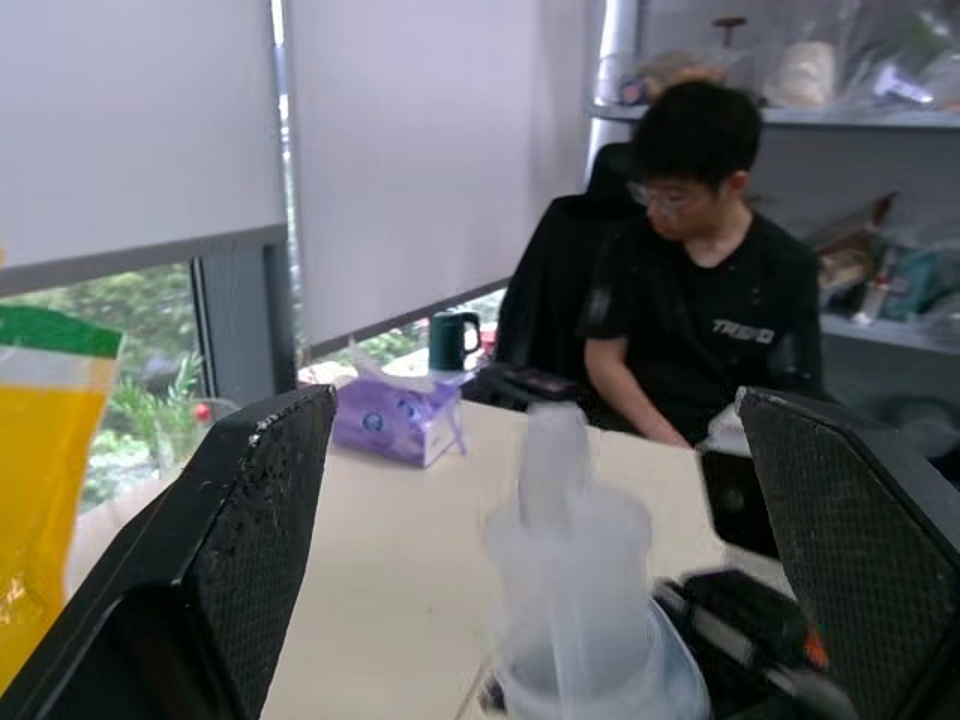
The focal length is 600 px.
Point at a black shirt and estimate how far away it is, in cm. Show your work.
Pixel: (711, 330)
Endpoints: (582, 332), (818, 325)
Span in the image = √((818 − 582)² + (332 − 325)²) = 236 px
True span ≈ 41.2 cm
Distance = focal length × true span / span in the image = 600 × 41.2 / 236 = 104.7 cm
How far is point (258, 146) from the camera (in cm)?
89.9
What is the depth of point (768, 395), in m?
0.10
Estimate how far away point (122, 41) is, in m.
0.72
